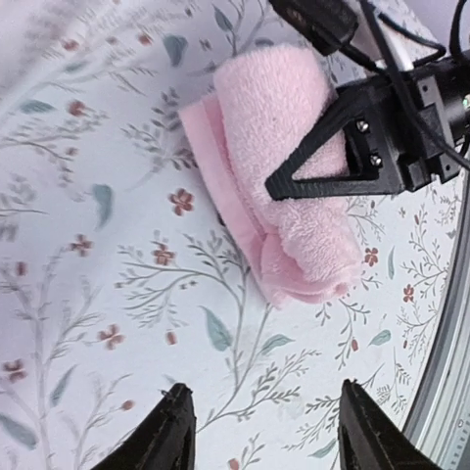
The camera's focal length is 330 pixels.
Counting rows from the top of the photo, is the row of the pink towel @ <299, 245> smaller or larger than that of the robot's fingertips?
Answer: smaller
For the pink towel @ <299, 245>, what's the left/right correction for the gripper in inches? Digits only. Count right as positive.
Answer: +0.7
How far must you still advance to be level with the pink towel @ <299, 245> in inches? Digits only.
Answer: 4.2
